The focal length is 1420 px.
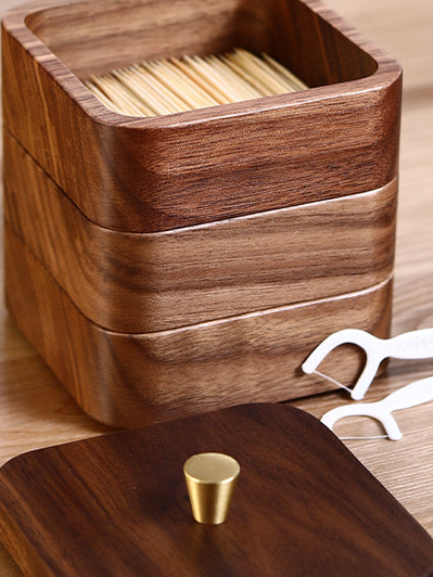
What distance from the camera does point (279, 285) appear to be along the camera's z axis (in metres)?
0.58

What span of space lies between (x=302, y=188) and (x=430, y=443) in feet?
0.41

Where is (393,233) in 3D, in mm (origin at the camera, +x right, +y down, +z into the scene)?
(75, -23, 607)

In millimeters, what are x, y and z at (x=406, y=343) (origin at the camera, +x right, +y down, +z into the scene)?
(85, 24, 639)

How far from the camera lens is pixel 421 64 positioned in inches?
37.9

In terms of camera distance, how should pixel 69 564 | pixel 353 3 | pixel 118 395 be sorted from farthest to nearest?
pixel 353 3 > pixel 118 395 > pixel 69 564

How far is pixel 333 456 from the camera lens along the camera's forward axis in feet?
1.79

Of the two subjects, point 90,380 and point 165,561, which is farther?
point 90,380

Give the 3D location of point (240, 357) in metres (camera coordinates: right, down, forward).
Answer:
(0.01, 0.03, 0.59)

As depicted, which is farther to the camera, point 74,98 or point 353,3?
point 353,3

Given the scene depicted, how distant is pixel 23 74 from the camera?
0.59 meters

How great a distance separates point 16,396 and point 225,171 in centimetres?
15

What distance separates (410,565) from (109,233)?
169 millimetres

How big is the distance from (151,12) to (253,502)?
24 cm

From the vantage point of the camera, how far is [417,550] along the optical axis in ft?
1.64

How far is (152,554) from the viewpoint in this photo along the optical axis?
497mm

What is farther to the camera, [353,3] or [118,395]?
[353,3]

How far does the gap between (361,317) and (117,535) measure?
0.16 meters

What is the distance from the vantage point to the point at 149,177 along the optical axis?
54cm

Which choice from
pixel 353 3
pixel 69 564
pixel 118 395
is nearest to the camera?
pixel 69 564

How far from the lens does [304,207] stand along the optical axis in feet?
1.87

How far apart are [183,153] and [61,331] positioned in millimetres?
117

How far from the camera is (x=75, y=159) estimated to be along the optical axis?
0.56 m
